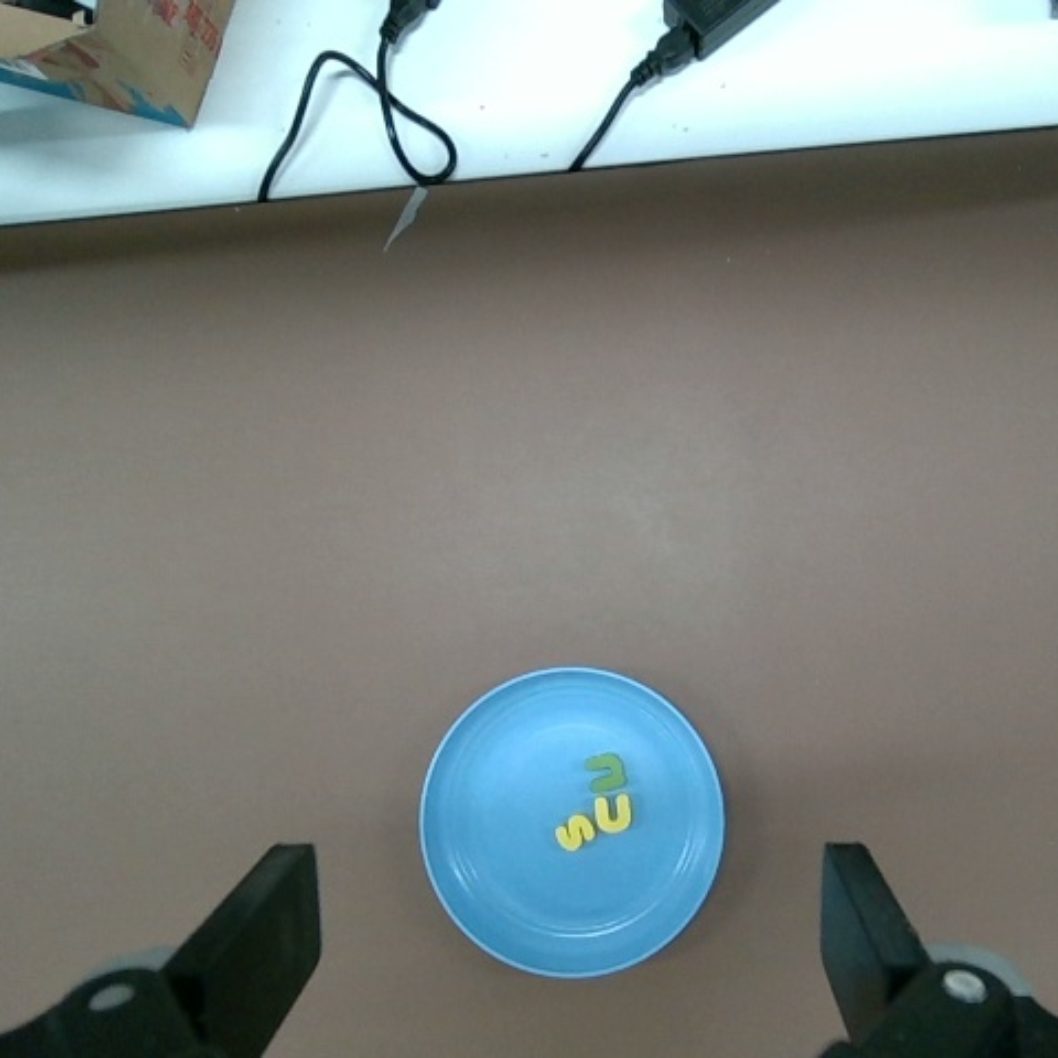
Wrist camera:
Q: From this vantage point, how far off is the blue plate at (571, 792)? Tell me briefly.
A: In this image, the depth of the blue plate at (571, 792) is roughly 57 centimetres.
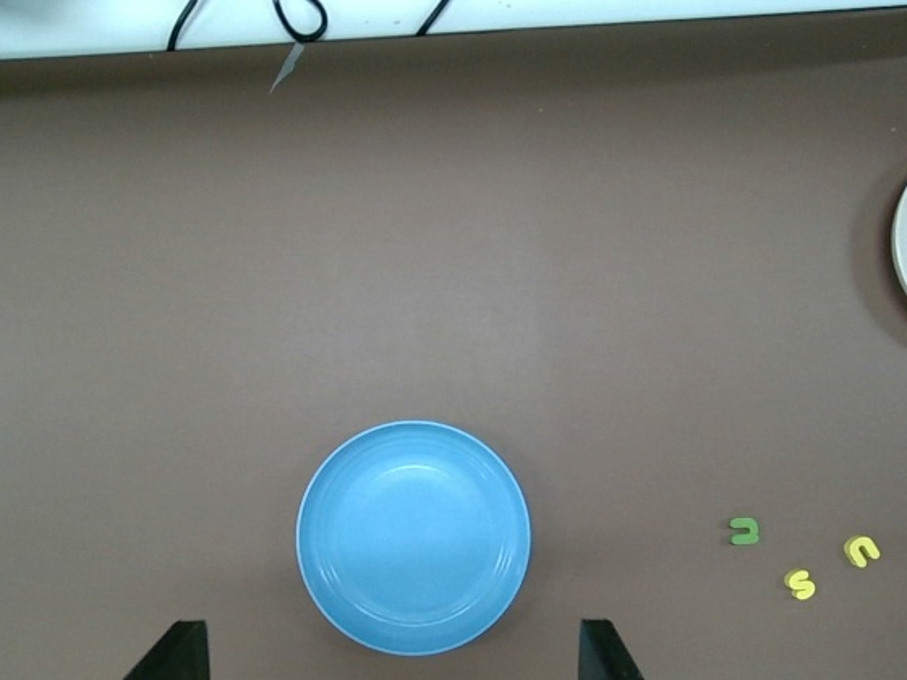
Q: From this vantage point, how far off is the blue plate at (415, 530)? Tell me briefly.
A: In this image, the depth of the blue plate at (415, 530) is roughly 55 centimetres.
